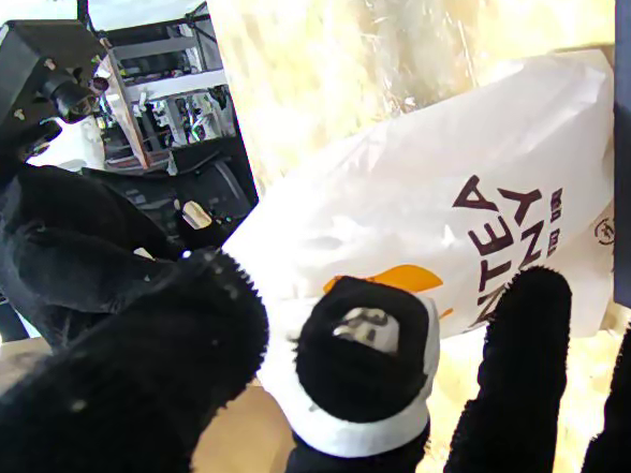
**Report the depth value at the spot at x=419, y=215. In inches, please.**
The depth is 6.4 inches.

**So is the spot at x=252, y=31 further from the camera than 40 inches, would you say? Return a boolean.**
false

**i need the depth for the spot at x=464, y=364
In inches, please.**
It's roughly 15.2 inches from the lens.

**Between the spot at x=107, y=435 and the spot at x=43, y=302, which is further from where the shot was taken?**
Looks like the spot at x=43, y=302.

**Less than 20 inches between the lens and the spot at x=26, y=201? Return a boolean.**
true

